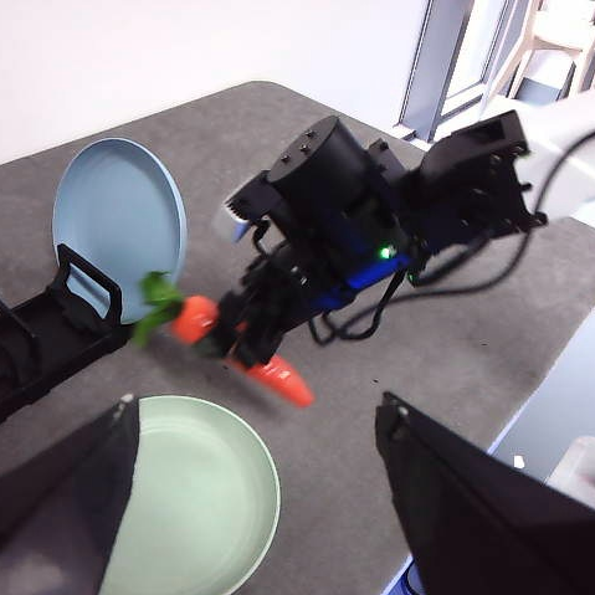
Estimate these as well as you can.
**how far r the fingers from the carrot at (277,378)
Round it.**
about 40 centimetres

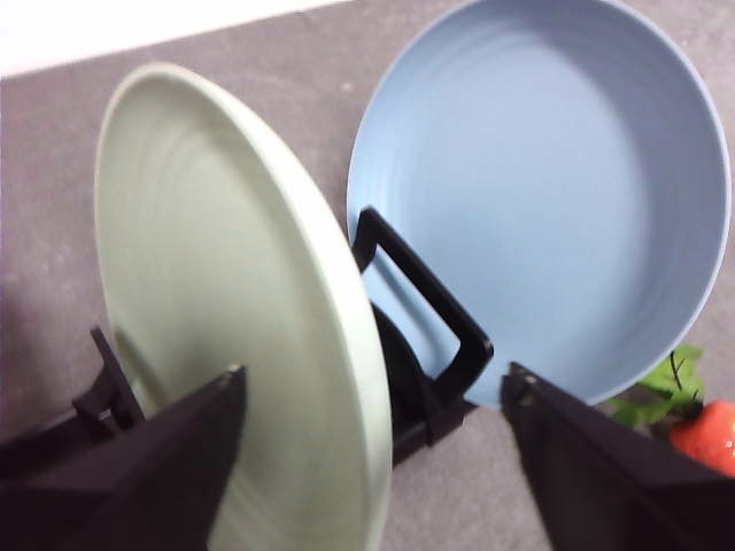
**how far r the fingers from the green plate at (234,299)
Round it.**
about 10 centimetres

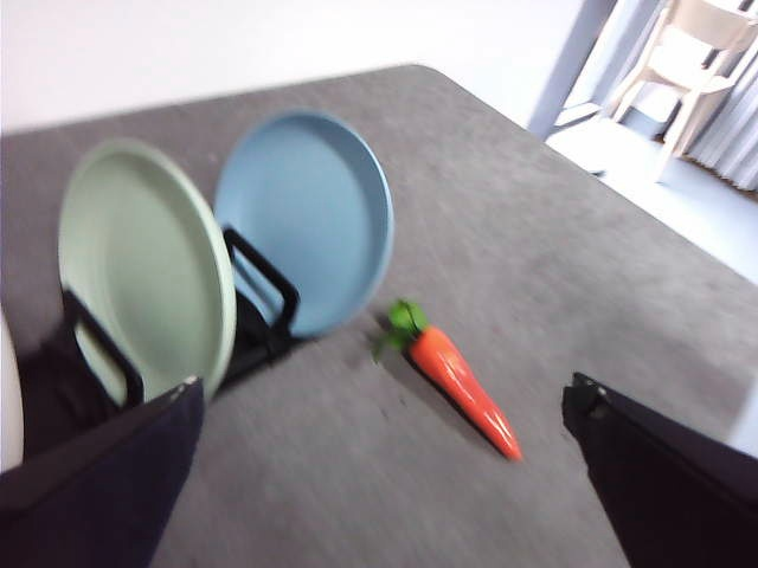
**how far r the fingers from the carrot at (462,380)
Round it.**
about 39 centimetres

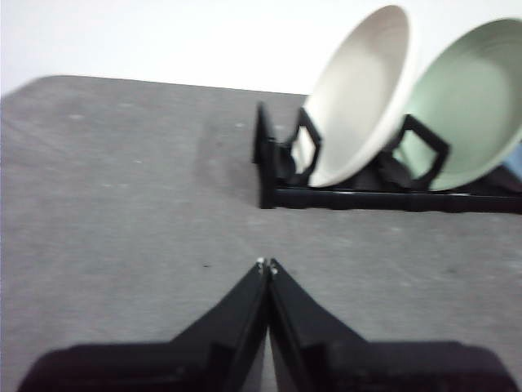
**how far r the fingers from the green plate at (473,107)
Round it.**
about 40 centimetres

